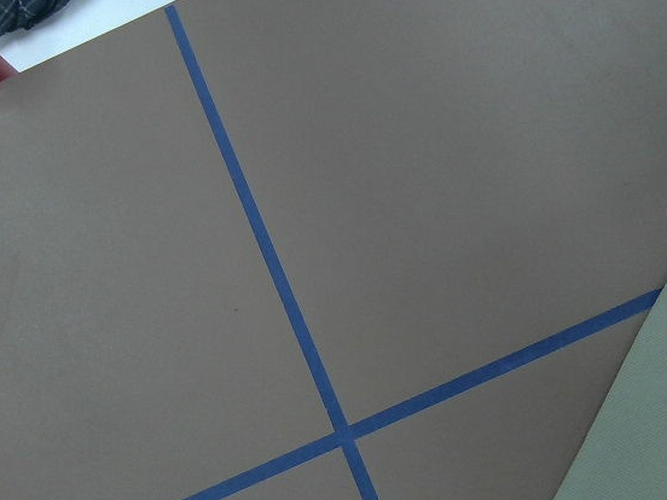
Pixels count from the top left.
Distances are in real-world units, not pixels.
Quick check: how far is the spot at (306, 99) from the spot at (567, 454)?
about 0.324 m

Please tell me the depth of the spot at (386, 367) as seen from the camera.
about 0.393 m

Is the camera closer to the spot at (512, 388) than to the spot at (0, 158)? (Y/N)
Y

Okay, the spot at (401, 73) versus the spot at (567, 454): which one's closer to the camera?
the spot at (567, 454)

